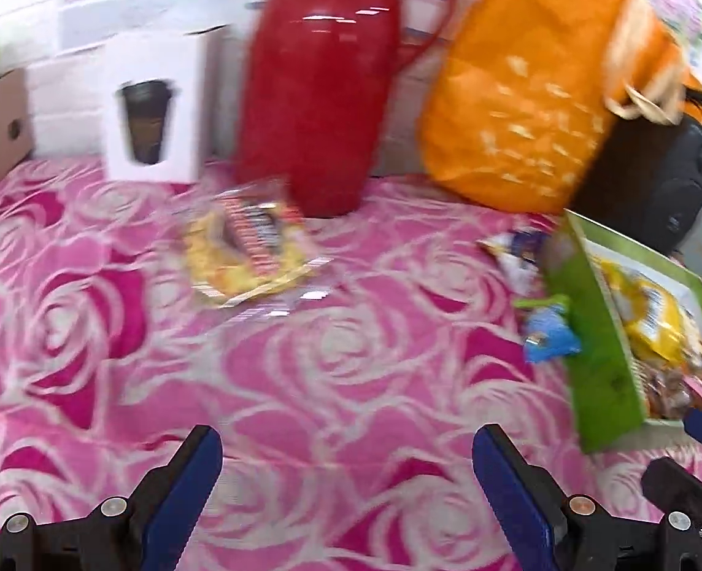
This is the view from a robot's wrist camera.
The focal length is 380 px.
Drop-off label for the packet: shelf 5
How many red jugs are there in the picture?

There is one red jug.

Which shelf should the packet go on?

Shelf 5.

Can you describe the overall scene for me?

A table covered with a pink floral cloth stands against a pale brick wall. Along the back are a white box with a cup pictured on it, a red jug and an orange bag, with a clear packet lying in front of them. On the right is a green-sided box holding colourful packets, and a gripper's dark fingers show at the bottom.

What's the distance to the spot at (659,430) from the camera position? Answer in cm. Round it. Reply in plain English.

The depth of the spot at (659,430) is 19 centimetres.

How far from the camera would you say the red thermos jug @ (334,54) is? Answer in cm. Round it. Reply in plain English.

From where the picture was taken, the red thermos jug @ (334,54) is about 25 centimetres away.

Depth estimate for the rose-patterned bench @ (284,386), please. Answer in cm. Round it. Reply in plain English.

Seen from the camera, the rose-patterned bench @ (284,386) lies at a depth of 21 centimetres.

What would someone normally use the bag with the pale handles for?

It is normally used for carrying things such as shopping.

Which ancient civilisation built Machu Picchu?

Machu Picchu was built by the Inca.

